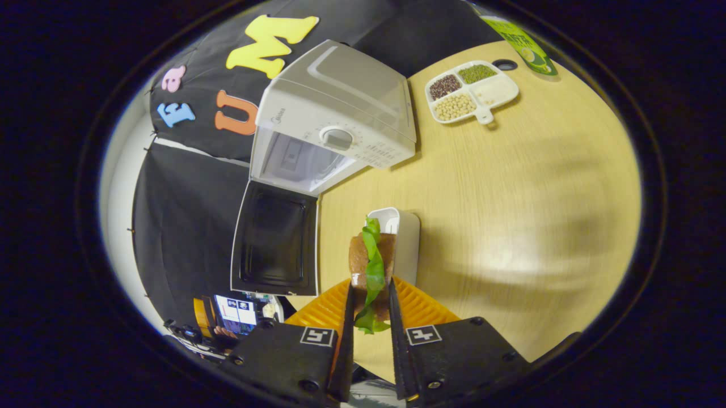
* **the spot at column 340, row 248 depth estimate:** 0.41m
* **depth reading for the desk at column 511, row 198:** 0.15m
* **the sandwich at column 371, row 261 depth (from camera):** 0.13m
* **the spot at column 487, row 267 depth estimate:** 0.15m
